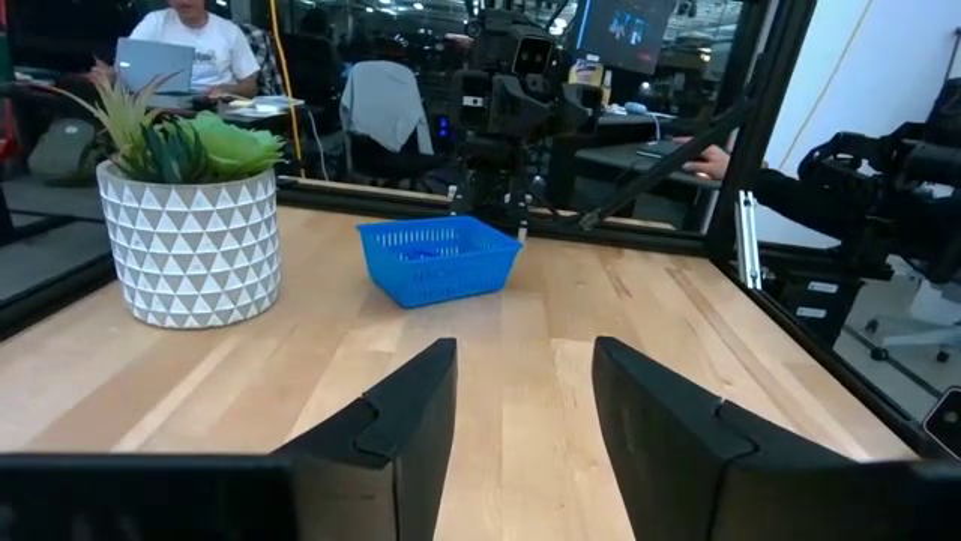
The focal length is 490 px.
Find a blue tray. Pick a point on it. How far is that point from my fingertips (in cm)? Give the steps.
Where the fingertips would meet: pixel (529, 360), depth ≈ 11.0 cm
Blue tray: pixel (439, 259), depth ≈ 48.7 cm
Ahead = object depth - fingertip depth = 48.7 - 11.0 = 37.7 cm
Right of the fingertips ≈ -5.5 cm
Down from the fingertips ≈ -3.5 cm
Straight-line distance = √(ahead² + right² + down²) = √(37.7² + (-5.5)² + (-3.5)²) = 38.3 cm
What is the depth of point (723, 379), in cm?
44.8
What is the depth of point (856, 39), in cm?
160.3
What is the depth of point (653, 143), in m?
1.175
